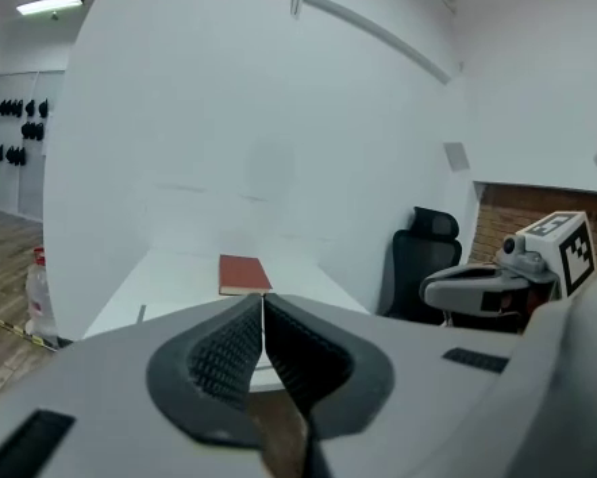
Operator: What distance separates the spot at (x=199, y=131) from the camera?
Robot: That's 25.8 in.
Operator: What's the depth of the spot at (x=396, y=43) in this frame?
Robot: About 34.0 in from the camera.
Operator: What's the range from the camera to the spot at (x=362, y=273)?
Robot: Estimated at 46.9 in.
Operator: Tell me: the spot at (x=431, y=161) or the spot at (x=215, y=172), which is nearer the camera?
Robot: Closer: the spot at (x=215, y=172)
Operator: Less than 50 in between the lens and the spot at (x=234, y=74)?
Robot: yes
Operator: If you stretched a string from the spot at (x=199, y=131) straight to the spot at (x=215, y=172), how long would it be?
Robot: About 7.0 in.
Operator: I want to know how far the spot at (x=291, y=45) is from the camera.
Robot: The camera is 26.5 in from the spot at (x=291, y=45).
